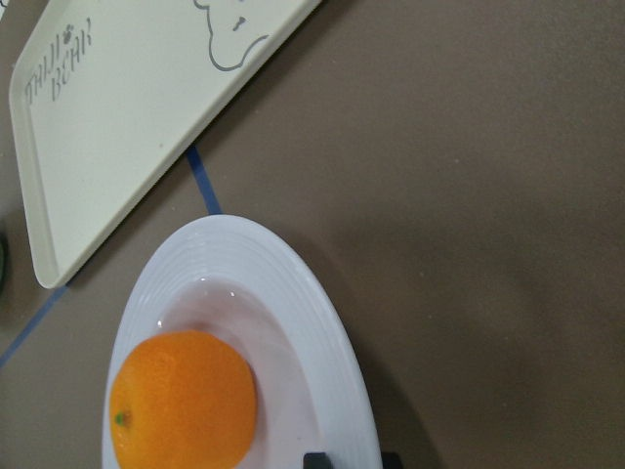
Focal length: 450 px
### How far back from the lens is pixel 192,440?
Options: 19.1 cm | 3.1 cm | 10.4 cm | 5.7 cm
19.1 cm

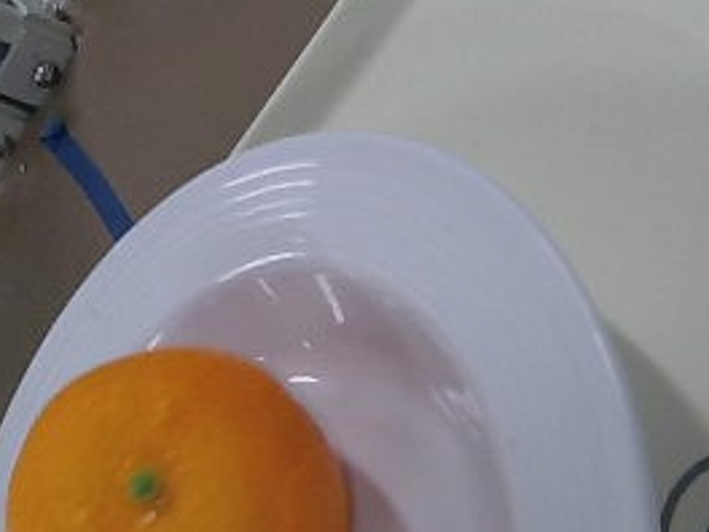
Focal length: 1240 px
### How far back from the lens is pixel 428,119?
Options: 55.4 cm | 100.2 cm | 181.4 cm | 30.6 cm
30.6 cm

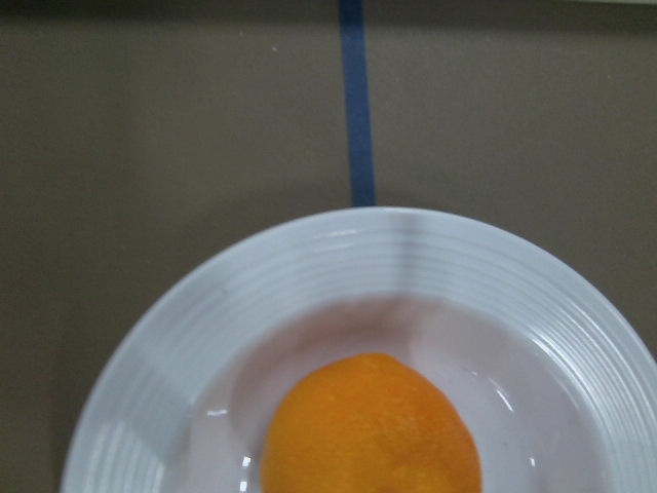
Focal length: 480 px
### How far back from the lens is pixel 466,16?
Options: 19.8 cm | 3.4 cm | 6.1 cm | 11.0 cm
19.8 cm

